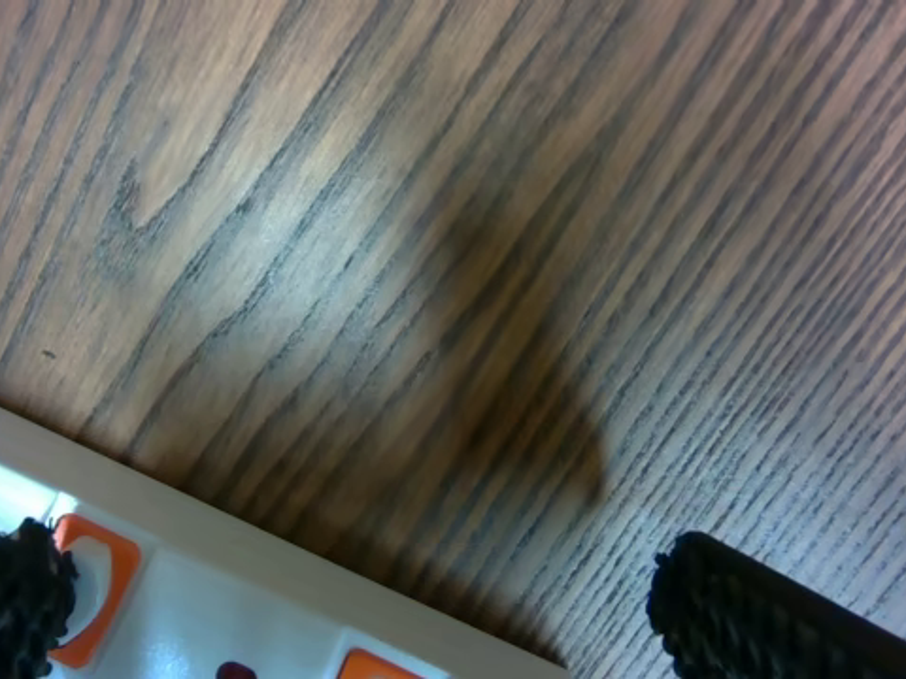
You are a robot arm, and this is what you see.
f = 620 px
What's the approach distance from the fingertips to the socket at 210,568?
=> 0.2 inches
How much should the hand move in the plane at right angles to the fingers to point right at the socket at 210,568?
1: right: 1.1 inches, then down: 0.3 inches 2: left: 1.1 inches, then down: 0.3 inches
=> 2: left: 1.1 inches, then down: 0.3 inches
